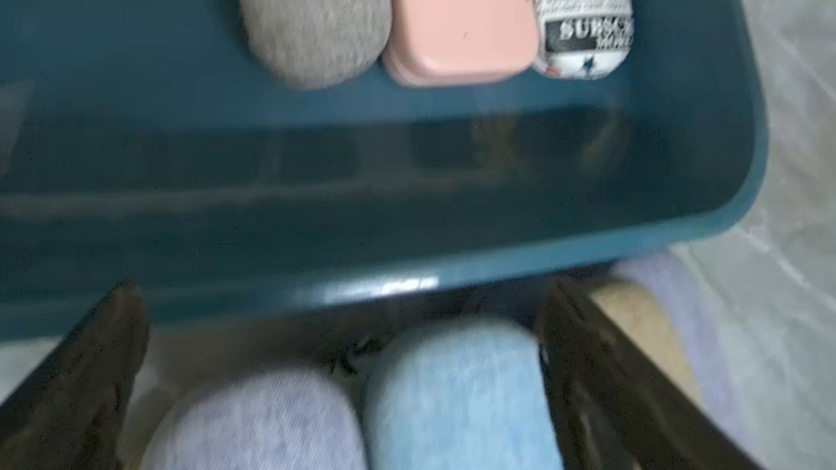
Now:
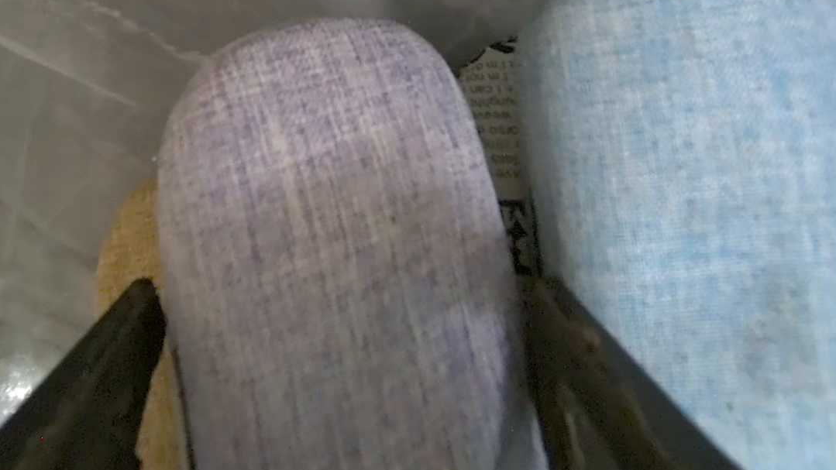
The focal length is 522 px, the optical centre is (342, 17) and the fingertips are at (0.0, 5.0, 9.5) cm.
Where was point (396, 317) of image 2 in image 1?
out of view
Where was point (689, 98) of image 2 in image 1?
[466, 459]
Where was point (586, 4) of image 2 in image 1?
[407, 385]
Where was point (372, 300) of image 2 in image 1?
out of view
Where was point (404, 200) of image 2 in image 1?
out of view
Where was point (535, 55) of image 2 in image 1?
[375, 422]
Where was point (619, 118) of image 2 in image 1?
out of view
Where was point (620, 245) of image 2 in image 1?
out of view
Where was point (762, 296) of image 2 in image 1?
out of view
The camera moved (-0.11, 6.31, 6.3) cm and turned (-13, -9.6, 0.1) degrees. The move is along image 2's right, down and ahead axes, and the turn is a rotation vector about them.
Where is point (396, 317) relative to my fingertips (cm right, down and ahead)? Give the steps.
Match in image 1: out of view, so can't triangulate
Depth by eye ≈ 7.7 cm
Right of the camera ≈ 0.8 cm
Down from the camera ≈ 4.2 cm
Offset = (right, down, depth) - fingertips = (0.8, 4.2, 7.7) - (0.0, 5.0, 9.5) = (0.8, -0.8, -1.8) cm
Would closing now pinch that exact spot? maybe
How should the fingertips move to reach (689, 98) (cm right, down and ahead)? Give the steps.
Match in image 1: (466, 459)
Lens distortion: small, but non-square pixels can throw off triangulation
Depth by eye ≈ 8.6 cm
Right of the camera = (x - centre x) * depth / focal length = (689 - 342) * 8.6 / 522 = 5.7 cm
Down from the camera = (y - centre y) * depth / focal length = (98 - 17) * 8.6 / 522 = 1.3 cm
Offset = (right, down, depth) - fingertips = (5.7, 1.3, 8.6) - (0.0, 5.0, 9.5) = (5.7, -3.7, -0.9) cm
Would closing now pinch that exact spot? no
